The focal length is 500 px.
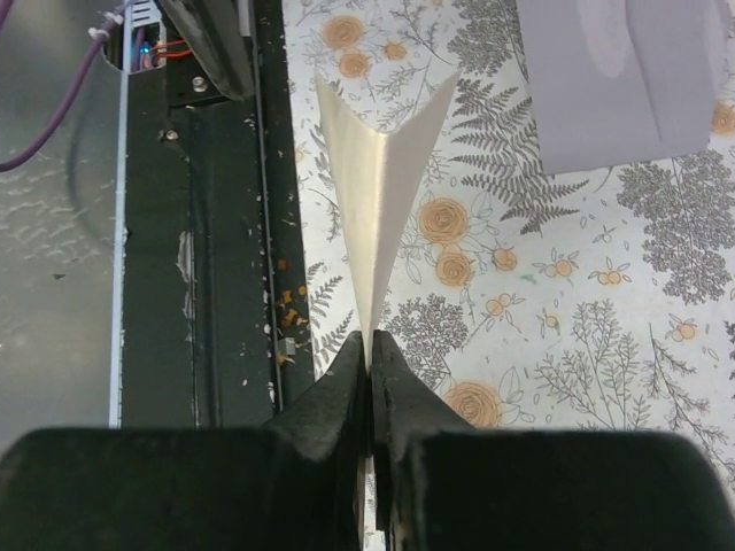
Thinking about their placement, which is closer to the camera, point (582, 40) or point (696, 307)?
point (696, 307)

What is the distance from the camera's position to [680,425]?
32.9cm

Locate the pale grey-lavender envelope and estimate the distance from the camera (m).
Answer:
[617, 80], 0.395 m

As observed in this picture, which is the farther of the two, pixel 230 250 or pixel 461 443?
pixel 230 250

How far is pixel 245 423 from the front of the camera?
0.365m

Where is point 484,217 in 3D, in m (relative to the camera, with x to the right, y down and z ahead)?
(0.092, -0.046, 0.392)

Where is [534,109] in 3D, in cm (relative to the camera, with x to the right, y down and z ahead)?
(13.8, -13.7, 40.8)

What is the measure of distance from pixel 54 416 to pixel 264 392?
0.167m

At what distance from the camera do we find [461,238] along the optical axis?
0.390m

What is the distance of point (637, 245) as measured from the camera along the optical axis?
14.59 inches

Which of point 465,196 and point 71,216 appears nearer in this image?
point 465,196

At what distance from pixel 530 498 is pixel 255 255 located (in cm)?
39.0

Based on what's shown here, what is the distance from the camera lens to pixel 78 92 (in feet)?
1.581

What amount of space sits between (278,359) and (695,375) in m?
0.299

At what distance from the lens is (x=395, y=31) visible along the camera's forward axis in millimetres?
460

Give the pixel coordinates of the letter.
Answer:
[381, 172]

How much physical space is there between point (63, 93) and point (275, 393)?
366 millimetres

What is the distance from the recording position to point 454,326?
1.210 feet

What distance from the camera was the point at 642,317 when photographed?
1.161 feet
